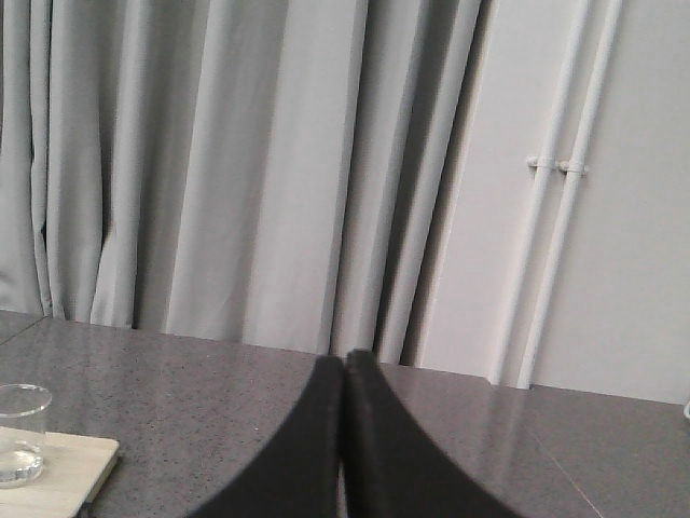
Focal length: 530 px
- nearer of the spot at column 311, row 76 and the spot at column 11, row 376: the spot at column 11, row 376
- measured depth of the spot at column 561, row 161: 769 millimetres
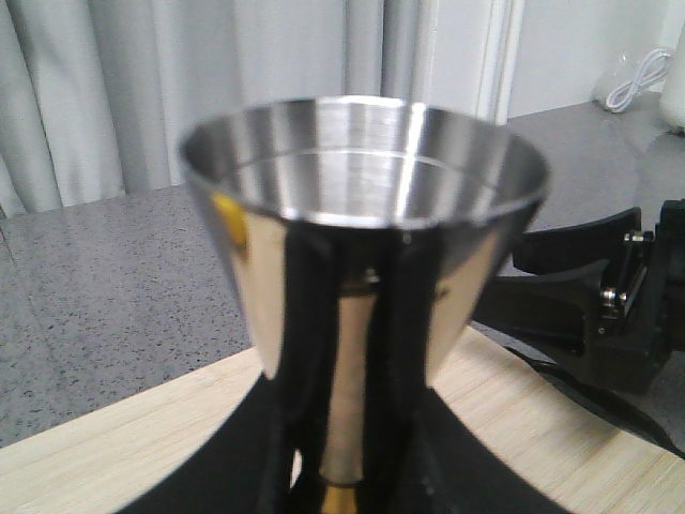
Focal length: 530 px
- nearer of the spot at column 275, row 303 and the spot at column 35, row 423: the spot at column 275, row 303
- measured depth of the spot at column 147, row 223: 497 millimetres
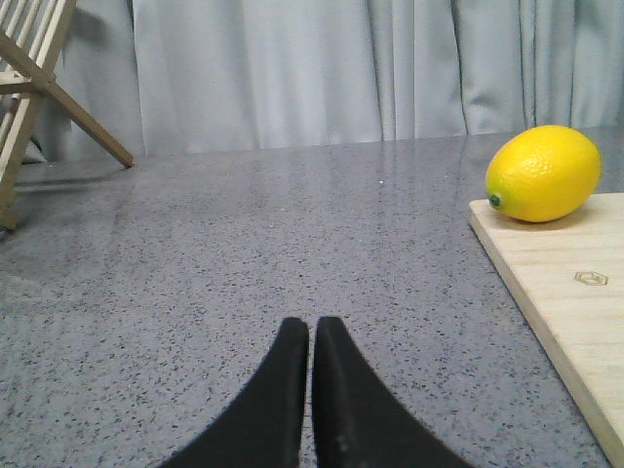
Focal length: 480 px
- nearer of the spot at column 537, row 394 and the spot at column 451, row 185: the spot at column 537, row 394
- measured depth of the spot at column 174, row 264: 393 millimetres
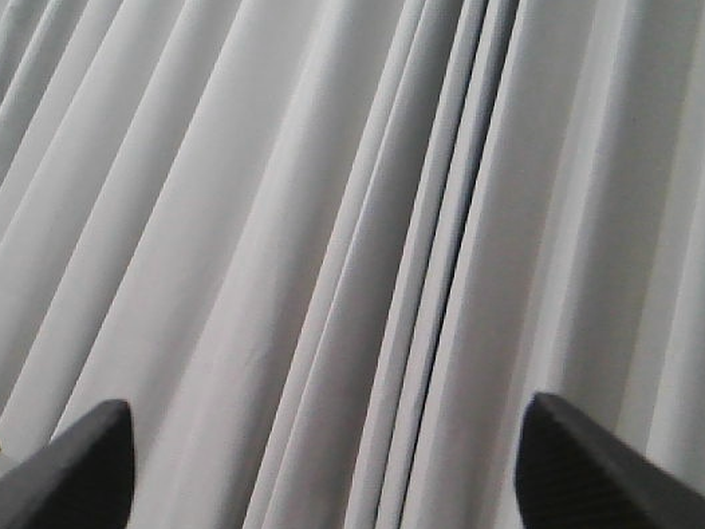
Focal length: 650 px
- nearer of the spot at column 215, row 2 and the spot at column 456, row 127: the spot at column 456, row 127
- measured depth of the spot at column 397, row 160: 780 millimetres
